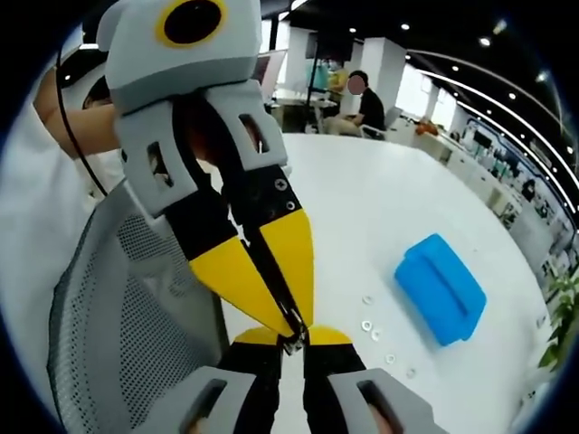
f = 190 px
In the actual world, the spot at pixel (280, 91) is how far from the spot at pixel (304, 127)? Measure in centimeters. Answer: Approx. 74.7 cm.
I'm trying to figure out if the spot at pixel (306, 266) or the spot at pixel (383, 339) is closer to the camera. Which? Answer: The spot at pixel (306, 266).
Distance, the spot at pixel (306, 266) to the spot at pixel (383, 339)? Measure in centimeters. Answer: Approx. 20.6 cm.
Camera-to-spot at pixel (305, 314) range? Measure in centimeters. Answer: Approx. 7.3 cm.
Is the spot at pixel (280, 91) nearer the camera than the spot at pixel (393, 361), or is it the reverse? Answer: The spot at pixel (393, 361).
